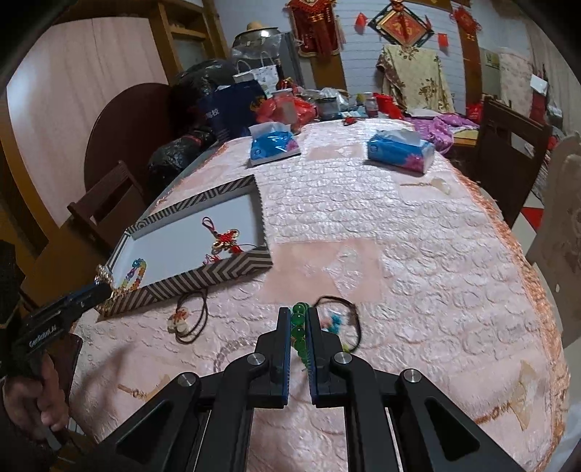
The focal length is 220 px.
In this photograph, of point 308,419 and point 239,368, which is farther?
point 308,419

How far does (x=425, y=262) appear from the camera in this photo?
234 mm

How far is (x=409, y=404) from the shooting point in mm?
53

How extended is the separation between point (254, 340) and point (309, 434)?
0.109 metres

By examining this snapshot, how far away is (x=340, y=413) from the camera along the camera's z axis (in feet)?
0.490

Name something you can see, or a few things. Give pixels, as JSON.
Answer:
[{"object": "clear bead bracelet", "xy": [224, 352]}, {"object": "dark cord", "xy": [181, 320]}, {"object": "multicolour cord bracelet", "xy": [336, 321]}, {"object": "green bead bracelet", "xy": [299, 326]}]

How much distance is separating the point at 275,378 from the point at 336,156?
1.720 ft

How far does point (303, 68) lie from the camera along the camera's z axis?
193.0 centimetres

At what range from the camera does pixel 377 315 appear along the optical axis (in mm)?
205

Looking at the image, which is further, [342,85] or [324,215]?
[342,85]

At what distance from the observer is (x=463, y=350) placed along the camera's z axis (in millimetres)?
152

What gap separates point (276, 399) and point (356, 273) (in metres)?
0.200

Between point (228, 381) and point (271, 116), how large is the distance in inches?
34.82

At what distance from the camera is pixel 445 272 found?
0.217m

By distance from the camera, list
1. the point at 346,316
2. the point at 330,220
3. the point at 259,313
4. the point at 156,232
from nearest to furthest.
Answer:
the point at 346,316 → the point at 259,313 → the point at 330,220 → the point at 156,232

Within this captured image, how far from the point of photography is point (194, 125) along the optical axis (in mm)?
1220

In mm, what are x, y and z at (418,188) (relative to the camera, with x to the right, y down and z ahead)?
(226, -124, 340)

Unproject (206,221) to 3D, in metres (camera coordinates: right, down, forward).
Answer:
(-0.164, -0.069, 0.402)
